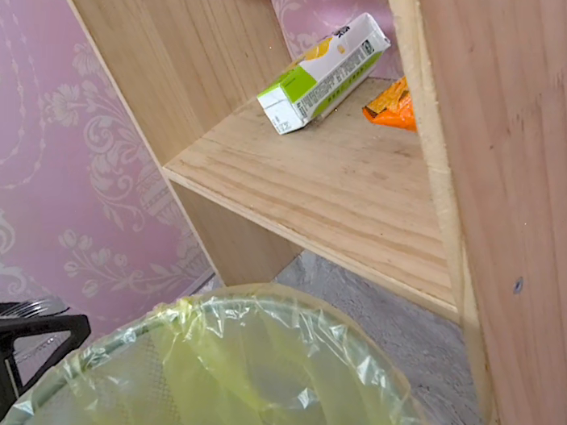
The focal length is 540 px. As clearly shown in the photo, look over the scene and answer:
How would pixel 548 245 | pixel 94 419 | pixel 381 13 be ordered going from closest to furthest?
pixel 94 419, pixel 548 245, pixel 381 13

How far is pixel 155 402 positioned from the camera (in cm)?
30.5

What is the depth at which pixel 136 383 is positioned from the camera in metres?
0.30

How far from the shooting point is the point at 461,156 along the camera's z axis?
0.24m

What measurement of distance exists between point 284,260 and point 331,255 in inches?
13.67

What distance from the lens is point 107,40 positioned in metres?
0.51

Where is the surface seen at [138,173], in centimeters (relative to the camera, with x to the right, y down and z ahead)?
(-20.1, -4.9, 75.1)

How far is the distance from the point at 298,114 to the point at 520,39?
0.875 feet

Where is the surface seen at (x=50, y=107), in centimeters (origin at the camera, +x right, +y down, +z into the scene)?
(-28.3, -11.8, 65.9)

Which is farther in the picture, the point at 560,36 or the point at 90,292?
the point at 90,292

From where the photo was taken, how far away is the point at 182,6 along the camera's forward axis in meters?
0.55

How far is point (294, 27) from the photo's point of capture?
0.72 meters

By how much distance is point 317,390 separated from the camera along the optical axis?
27.1cm

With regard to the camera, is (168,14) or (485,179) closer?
(485,179)

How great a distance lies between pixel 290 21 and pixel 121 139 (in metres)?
0.27

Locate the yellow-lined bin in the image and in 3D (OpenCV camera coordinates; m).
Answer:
[255,297], at (-0.015, 0.041, 0.279)

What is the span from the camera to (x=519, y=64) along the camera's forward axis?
0.25 m

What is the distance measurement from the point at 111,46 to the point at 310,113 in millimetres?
198
